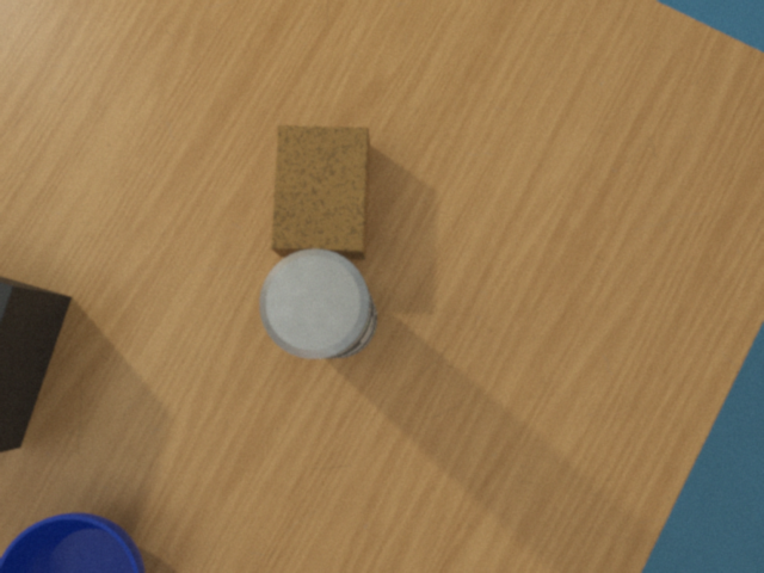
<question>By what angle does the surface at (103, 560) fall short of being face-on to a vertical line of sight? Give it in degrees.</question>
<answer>About 0°</answer>
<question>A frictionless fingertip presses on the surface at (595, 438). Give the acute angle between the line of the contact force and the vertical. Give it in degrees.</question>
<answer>About 0°</answer>
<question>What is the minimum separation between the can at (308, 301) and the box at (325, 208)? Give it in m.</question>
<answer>About 0.015 meters</answer>
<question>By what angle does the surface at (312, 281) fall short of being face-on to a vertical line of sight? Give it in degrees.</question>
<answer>About 0°</answer>
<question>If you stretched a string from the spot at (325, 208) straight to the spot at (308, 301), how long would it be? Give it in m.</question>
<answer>About 0.121 meters</answer>
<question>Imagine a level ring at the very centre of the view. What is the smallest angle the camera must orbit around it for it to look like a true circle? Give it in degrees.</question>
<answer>About 7°</answer>
